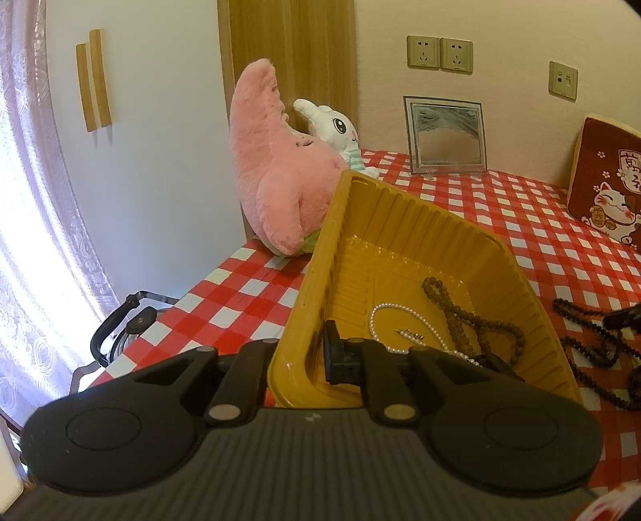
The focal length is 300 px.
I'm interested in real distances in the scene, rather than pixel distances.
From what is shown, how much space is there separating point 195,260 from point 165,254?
0.360ft

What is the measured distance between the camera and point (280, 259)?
38.1 centimetres

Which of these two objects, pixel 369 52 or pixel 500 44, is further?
pixel 369 52

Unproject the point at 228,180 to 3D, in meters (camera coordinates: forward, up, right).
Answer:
(0.418, 0.106, -0.123)

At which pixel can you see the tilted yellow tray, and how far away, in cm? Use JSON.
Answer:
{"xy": [405, 225], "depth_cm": 31.6}

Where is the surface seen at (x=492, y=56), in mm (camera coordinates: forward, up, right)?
(517, 488, 448)

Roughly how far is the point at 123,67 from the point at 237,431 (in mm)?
603

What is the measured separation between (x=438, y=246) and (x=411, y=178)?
13.29 inches

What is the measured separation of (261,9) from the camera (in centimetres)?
31.8

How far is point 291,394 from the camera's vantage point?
3.53 inches

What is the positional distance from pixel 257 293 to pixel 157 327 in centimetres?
11.8

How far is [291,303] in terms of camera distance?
0.311m

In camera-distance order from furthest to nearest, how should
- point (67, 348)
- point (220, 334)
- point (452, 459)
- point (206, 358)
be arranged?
point (67, 348) > point (220, 334) > point (206, 358) > point (452, 459)

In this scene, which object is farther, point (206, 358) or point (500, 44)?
point (500, 44)

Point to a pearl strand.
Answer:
[395, 320]

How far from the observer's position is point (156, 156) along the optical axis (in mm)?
465

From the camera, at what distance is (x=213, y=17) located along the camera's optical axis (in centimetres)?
28.0

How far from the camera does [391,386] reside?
0.226 ft

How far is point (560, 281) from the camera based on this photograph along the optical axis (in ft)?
1.005
